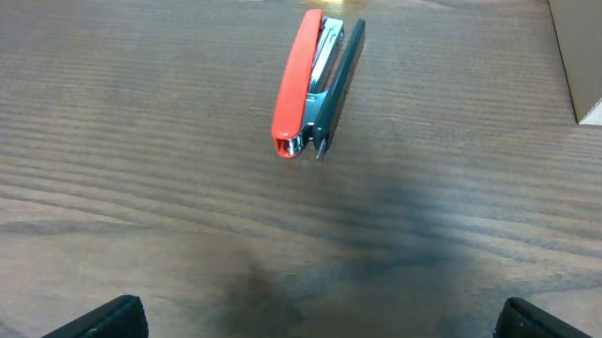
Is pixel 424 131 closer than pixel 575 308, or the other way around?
pixel 575 308

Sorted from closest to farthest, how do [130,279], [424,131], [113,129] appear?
1. [130,279]
2. [424,131]
3. [113,129]

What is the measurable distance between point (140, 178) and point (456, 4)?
238 millimetres

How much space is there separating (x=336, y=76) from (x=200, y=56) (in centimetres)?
9.7

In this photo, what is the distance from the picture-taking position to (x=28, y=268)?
0.192 meters

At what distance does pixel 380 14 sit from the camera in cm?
26.3

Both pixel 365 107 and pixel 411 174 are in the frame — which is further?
pixel 365 107

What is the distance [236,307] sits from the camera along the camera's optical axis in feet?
0.567

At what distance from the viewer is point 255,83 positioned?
24.1 centimetres

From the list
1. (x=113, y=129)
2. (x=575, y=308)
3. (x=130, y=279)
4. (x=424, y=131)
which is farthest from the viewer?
(x=113, y=129)

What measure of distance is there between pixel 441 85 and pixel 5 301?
0.259m

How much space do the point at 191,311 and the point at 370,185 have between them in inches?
4.22

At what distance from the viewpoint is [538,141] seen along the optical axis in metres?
0.202

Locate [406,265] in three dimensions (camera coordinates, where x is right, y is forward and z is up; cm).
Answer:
(5.0, 17.5, -4.6)

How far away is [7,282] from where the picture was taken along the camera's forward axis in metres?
0.190

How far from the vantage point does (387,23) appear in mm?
258

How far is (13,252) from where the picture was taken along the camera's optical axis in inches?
7.77

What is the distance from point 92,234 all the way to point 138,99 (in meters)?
0.090

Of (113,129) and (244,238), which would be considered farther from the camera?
(113,129)

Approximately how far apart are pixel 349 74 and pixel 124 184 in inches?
5.64

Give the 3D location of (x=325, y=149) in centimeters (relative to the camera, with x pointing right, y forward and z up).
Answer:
(1.4, 21.1, 1.1)

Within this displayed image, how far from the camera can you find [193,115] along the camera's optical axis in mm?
232

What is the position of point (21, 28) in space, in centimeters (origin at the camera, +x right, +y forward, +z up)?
(-20.5, 28.9, 10.3)
